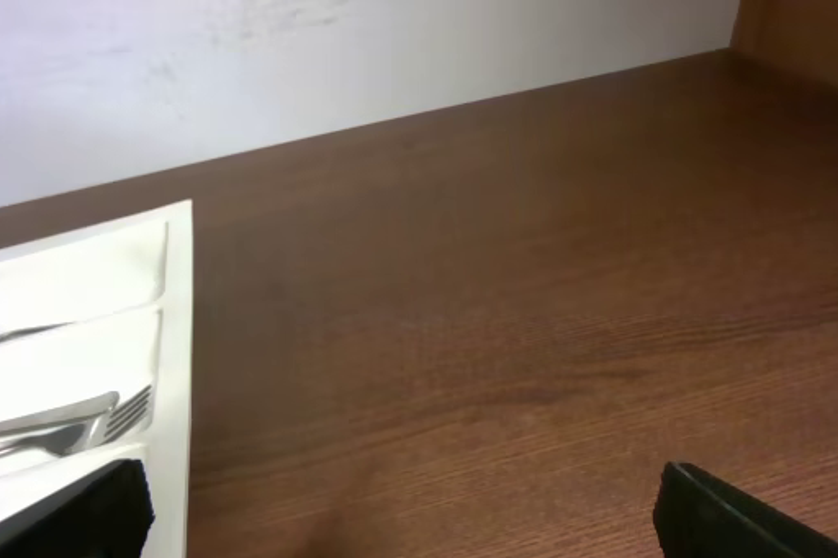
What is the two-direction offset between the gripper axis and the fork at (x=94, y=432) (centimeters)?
left by 17.3 centimeters; down by 12.6 centimeters

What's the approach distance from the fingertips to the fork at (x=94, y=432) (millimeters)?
167 millimeters

